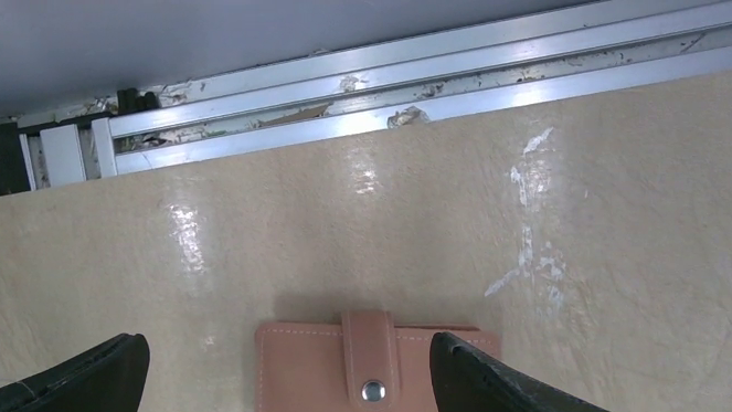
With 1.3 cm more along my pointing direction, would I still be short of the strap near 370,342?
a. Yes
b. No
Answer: a.
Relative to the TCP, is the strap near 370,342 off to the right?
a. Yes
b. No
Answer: a.
